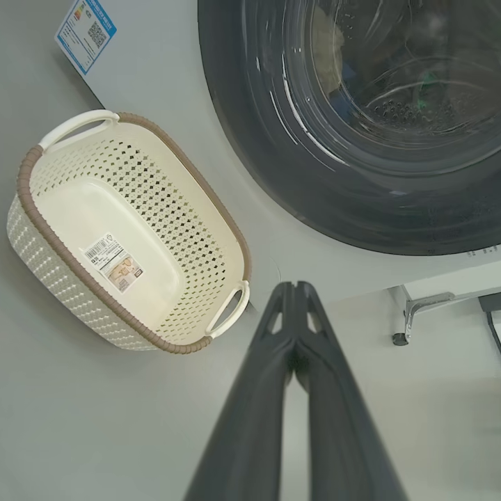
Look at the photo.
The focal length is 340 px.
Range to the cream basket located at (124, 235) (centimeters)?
Roughly 54.9 cm.
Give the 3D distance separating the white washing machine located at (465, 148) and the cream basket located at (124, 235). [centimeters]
Around 51.1 cm.
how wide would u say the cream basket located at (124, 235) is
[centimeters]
Probably around 29.7 cm.
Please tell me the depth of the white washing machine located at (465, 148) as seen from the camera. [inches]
16.3 in.
